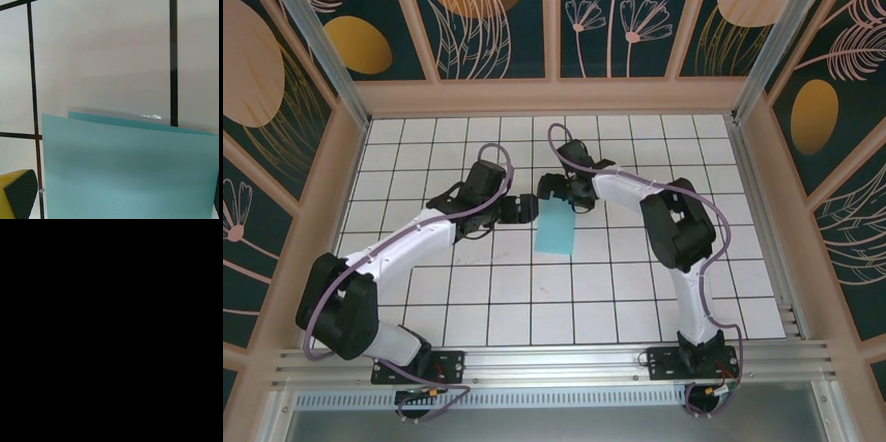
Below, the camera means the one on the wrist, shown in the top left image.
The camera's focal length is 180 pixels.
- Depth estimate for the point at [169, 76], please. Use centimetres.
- I'd estimate 9.6 centimetres.
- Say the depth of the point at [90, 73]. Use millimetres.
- Somewhere near 116 millimetres.
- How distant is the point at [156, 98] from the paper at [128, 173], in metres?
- Best guess: 0.047 metres.
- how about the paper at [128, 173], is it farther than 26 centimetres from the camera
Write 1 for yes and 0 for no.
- 0
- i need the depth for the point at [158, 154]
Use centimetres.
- About 9.7 centimetres from the camera.
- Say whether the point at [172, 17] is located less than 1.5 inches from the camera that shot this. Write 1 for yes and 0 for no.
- 0
